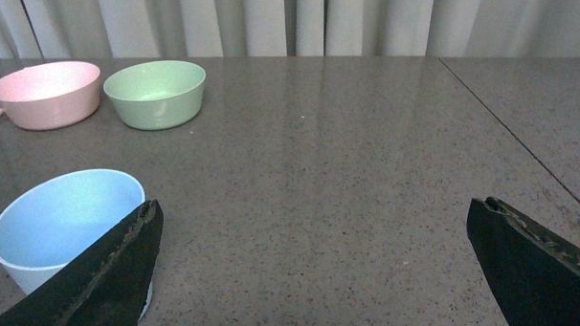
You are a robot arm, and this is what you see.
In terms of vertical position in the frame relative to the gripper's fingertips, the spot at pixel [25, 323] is further down.
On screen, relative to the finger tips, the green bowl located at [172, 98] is higher.
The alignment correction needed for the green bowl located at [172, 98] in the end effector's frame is 12.0cm left and 11.7cm down.
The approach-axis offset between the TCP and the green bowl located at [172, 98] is 29.7cm.
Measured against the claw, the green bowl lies left.
